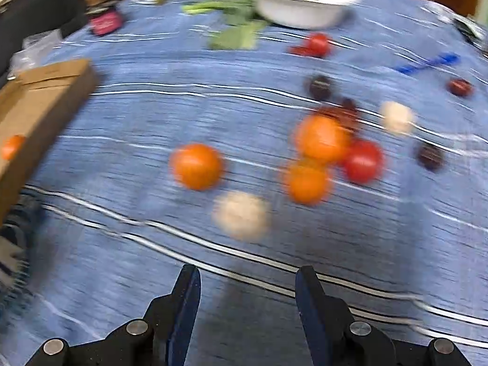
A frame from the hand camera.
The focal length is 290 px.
The shallow cardboard box @ column 42, row 99 is placed, relative to the orange @ column 196, row 164, to the left in this shot.
depth from camera, the shallow cardboard box @ column 42, row 99 vs the orange @ column 196, row 164: farther
Vertical direction of the orange @ column 196, row 164 from the shallow cardboard box @ column 42, row 99 in the frame: down
